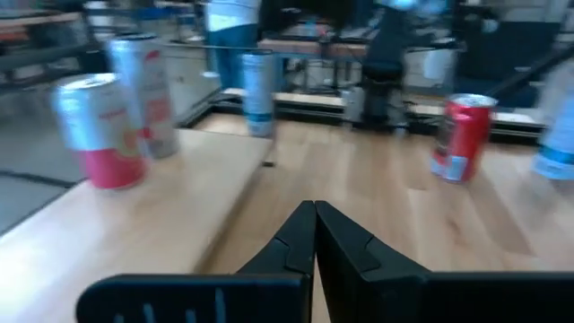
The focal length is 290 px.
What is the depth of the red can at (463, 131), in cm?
41.5
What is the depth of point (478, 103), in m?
0.388
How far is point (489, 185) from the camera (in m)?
0.440
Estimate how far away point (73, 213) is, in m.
0.304
